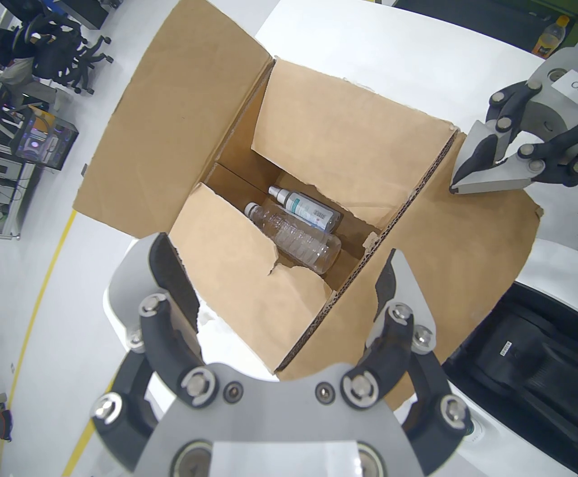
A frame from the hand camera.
**Question:** Work out how far the spot at pixel x=179, y=222 is from the camera's viewpoint. Use cm.
**Answer:** 30.4 cm

**Question:** Camera distance of the spot at pixel x=199, y=100 (cm)?
**Answer:** 26.6 cm

**Question:** closer to camera: the spot at pixel x=411, y=145 or the spot at pixel x=218, y=228?
**Answer:** the spot at pixel x=411, y=145

**Question:** More than 19 cm between the camera and the spot at pixel x=220, y=34? Reply YES or NO.
**Answer:** YES

**Question:** Estimate the true distance between the spot at pixel x=199, y=100 and the spot at pixel x=68, y=424. Use cm.
**Answer:** 278.2 cm

**Question:** how far away is the spot at pixel x=68, y=424 from the camera in this shot
Use cm.
**Answer:** 160.1 cm

